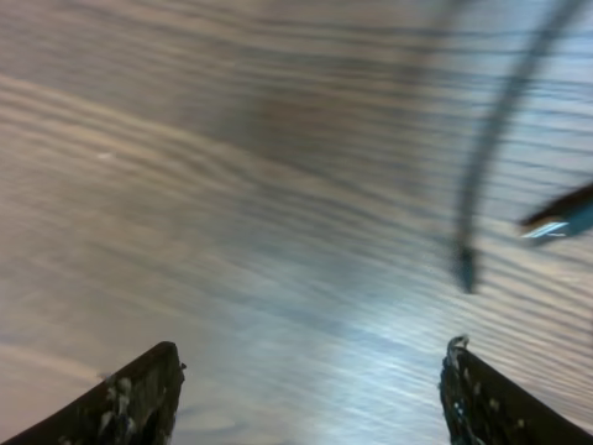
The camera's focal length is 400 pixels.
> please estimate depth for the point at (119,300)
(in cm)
approximately 22.6 cm
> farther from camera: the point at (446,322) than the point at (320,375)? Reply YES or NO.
NO
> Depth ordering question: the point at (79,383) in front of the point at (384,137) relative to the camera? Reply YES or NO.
NO
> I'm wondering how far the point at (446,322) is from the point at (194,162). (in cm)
approximately 13.8 cm
